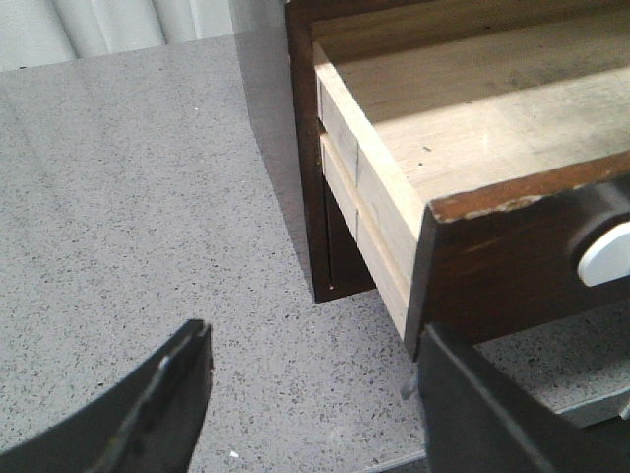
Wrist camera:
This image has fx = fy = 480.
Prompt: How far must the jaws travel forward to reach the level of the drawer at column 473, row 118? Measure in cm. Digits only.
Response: 19.9

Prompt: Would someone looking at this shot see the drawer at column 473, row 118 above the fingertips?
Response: yes

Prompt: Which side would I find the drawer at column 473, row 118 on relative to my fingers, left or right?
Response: right

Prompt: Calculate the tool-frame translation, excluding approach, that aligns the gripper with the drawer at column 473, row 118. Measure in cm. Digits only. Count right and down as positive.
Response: [9.9, -2.4]

